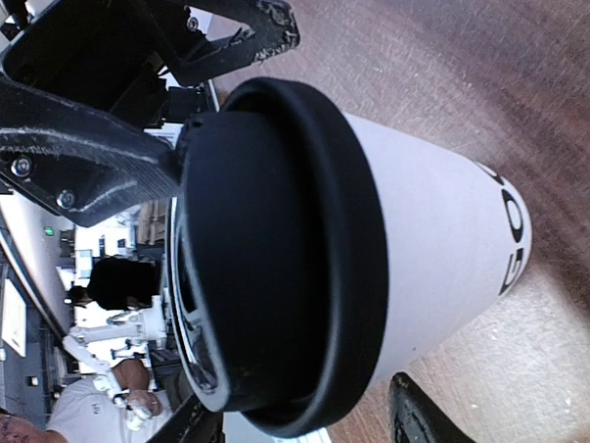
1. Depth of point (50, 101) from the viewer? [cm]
Roughly 6.2 cm.
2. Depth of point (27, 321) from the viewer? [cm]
Roughly 276.1 cm.
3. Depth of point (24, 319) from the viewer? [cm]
Roughly 272.7 cm.
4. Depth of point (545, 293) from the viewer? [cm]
Roughly 10.5 cm.
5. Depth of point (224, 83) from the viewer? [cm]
Roughly 44.5 cm.
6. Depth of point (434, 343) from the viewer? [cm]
Roughly 6.8 cm.
